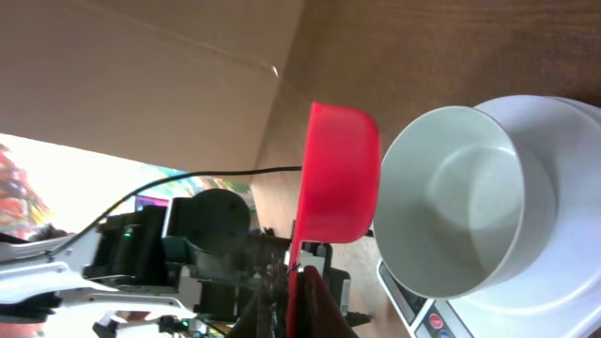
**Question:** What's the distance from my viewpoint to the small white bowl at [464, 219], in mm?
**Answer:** 220 mm.

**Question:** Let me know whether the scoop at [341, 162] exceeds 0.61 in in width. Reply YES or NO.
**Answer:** YES.

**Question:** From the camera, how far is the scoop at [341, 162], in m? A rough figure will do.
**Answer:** 0.11 m.

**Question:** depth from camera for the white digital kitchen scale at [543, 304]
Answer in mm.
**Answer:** 169 mm.

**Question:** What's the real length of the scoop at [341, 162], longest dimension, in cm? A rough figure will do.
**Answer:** 5 cm.

